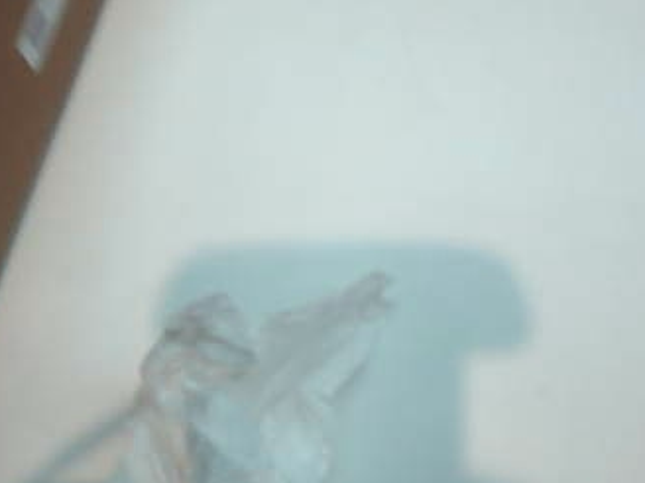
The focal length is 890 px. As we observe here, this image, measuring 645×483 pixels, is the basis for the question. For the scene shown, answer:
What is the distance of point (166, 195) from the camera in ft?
0.72

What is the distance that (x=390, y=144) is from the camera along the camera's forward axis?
222 mm

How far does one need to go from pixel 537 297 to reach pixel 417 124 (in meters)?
0.05

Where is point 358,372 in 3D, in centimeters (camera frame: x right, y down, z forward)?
(0.8, 3.0, 20.7)

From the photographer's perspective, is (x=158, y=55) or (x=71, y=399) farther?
(x=158, y=55)

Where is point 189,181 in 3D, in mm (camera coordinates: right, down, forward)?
(-33, -15, 221)

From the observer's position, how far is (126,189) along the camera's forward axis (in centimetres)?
22.2

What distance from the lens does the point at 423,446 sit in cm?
20.3

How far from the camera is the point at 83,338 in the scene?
0.21 m

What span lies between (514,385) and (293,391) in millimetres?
50

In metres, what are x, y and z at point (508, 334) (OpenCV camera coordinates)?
(0.043, 0.021, 0.208)

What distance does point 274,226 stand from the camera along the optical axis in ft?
0.71

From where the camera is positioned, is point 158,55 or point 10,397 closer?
point 10,397

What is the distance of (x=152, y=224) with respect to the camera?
219 mm

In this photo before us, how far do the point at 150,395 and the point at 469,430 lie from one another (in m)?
0.07

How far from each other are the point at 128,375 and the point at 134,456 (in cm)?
1.9

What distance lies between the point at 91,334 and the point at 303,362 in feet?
0.17

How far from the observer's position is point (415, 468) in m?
0.20

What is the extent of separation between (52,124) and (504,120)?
111 millimetres

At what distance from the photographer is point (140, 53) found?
231 millimetres

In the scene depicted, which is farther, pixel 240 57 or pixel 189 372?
pixel 240 57
